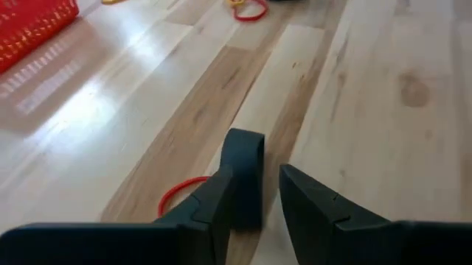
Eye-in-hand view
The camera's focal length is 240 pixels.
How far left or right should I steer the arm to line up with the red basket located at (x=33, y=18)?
My estimate is 20.6 cm left.
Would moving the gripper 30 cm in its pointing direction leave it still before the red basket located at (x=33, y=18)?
No
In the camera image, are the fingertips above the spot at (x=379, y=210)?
Yes.
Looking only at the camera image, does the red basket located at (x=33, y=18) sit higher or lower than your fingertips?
The red basket located at (x=33, y=18) is higher in the camera image.
